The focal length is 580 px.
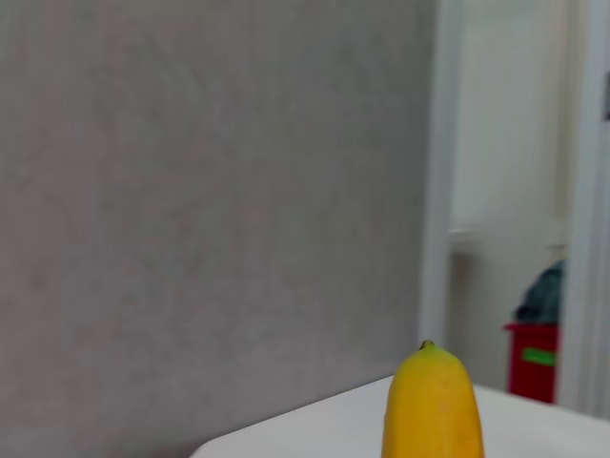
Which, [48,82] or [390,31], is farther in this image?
[390,31]

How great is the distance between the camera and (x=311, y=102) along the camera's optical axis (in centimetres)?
68.1

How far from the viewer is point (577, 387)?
1.314 meters

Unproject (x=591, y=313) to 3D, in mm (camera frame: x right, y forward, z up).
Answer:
(634, 1271, -177)

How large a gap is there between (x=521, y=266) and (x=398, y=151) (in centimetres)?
139.6

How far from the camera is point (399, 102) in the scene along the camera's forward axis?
0.801m

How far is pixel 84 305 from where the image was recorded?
51.0cm

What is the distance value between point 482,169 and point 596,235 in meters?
0.892

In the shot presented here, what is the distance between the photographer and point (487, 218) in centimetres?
210.8

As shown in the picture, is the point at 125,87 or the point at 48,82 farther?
the point at 125,87

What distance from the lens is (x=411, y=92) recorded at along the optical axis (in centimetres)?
81.8

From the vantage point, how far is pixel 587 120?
123.5cm

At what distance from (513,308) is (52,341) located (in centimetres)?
185.1

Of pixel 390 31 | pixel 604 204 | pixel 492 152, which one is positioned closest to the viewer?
pixel 390 31

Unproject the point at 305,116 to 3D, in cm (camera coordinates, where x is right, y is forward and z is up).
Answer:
(0.8, 67.7, 13.4)

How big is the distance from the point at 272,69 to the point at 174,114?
0.446 ft

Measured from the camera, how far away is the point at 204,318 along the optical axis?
0.602 metres

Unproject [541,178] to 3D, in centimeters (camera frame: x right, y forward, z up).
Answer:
(81.1, 195.4, 17.7)

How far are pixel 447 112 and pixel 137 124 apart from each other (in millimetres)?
518

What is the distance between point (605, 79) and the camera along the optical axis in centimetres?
117.6

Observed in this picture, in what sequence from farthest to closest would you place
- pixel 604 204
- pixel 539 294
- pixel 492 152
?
pixel 492 152, pixel 539 294, pixel 604 204

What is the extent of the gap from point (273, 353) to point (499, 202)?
1.598m

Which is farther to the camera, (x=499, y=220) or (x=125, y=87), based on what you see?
(x=499, y=220)
